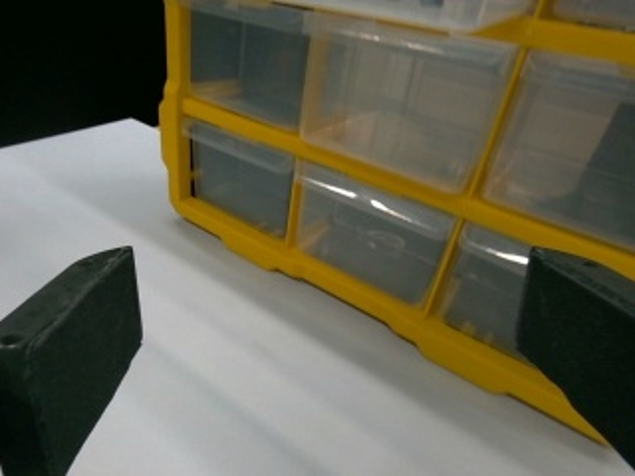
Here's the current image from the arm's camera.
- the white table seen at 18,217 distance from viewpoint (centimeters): 38.3
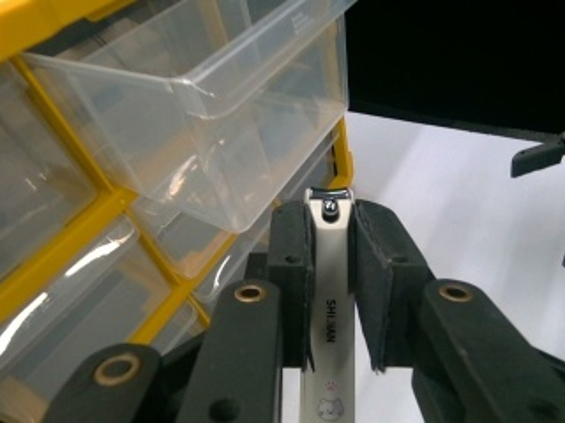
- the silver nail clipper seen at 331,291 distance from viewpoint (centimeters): 9.4
